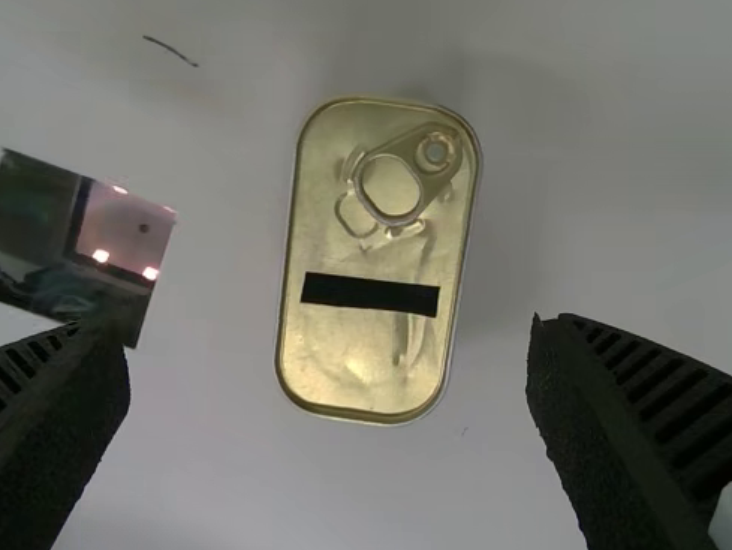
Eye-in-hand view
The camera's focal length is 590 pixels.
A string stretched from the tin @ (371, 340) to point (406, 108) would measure 71 mm.
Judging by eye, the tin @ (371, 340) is 185 mm from the camera.
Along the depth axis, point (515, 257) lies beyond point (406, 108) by 54 mm.
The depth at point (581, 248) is 229 mm.
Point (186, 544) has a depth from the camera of 255 mm.
